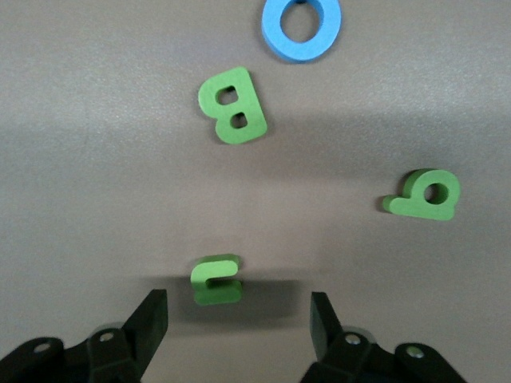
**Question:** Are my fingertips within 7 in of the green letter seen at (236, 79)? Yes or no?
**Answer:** yes

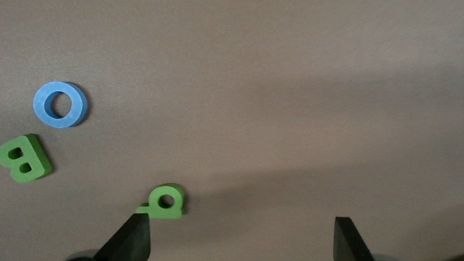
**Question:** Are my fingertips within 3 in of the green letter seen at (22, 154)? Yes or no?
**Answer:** no

